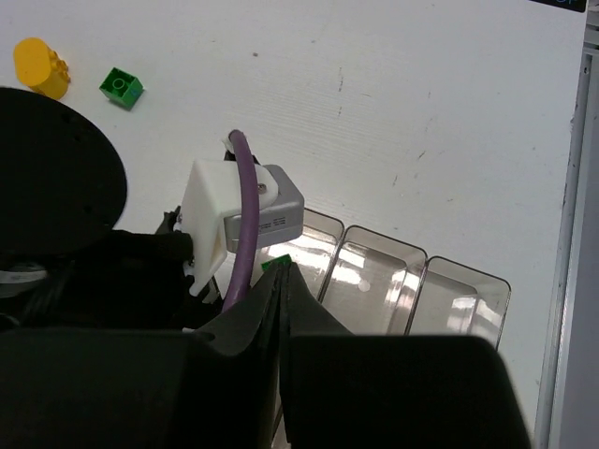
For this image, determine the depth of pixel (264,238). Report lengths in m.
About 0.19 m.
delta depth pixel (419,14) vs pixel (22,351) in m?
About 0.43 m.
What depth would a depth sensor at the camera report for pixel (9,113) in m?
About 0.11 m.
Which is nearer to the camera, would you say: pixel (284,275) or pixel (416,289)?
Pixel (284,275).
Say the depth of pixel (107,34). Report lengths in m.
About 0.45 m.
